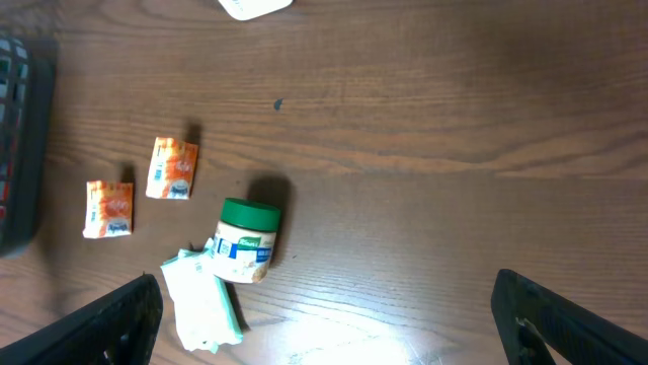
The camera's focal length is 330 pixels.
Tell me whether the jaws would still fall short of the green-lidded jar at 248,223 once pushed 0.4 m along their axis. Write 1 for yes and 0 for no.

0

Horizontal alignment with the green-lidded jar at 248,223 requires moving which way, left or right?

left

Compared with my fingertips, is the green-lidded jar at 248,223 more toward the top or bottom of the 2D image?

top

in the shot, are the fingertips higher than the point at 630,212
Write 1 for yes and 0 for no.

0

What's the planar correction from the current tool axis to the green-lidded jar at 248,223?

left by 0.078 m, down by 0.115 m

